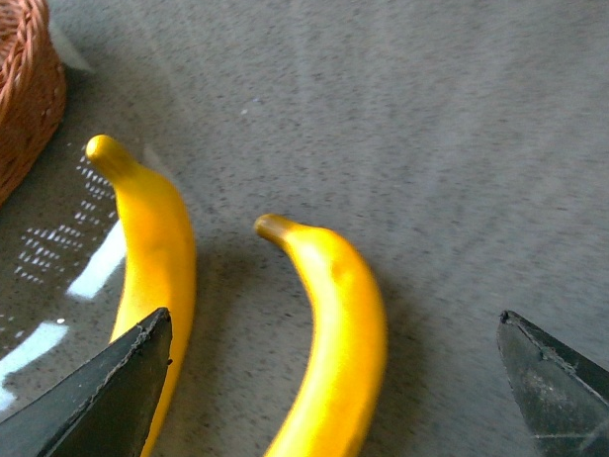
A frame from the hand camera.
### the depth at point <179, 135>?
29.5 centimeters

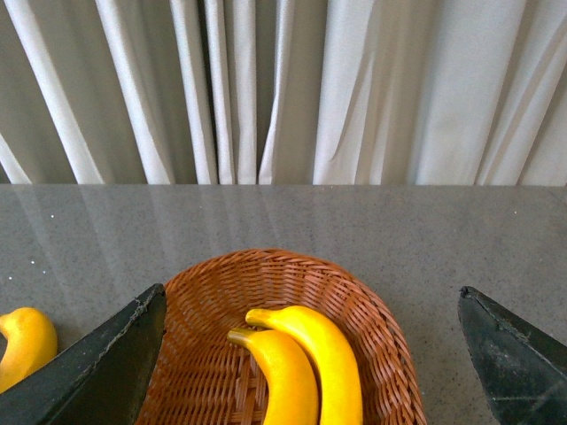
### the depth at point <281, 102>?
54.0 centimeters

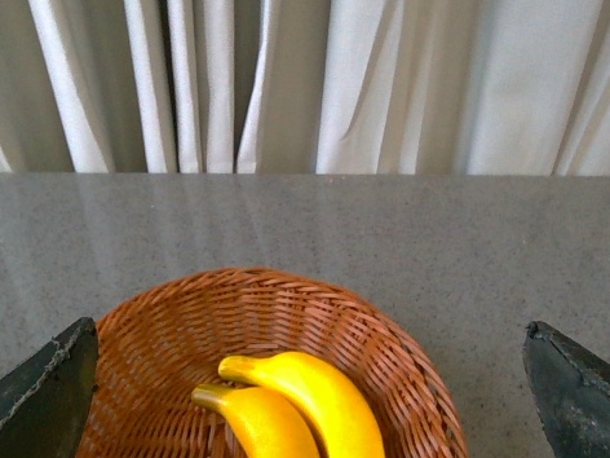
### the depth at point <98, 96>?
59.2 centimeters

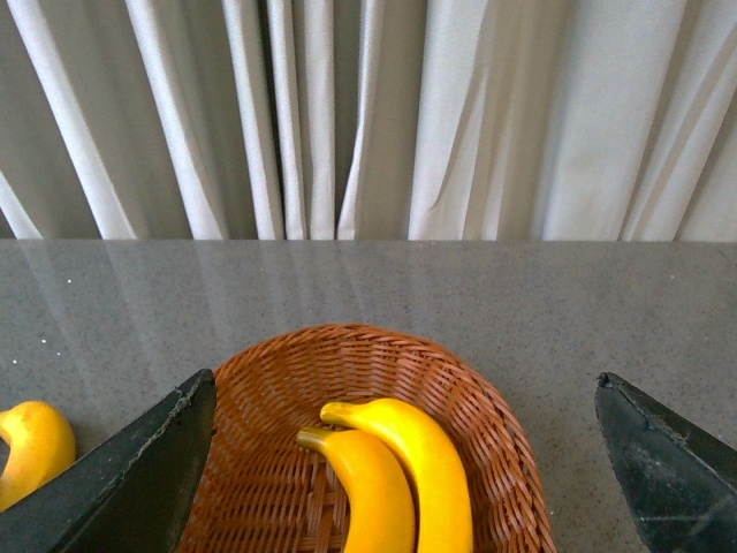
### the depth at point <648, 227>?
61.6 centimeters

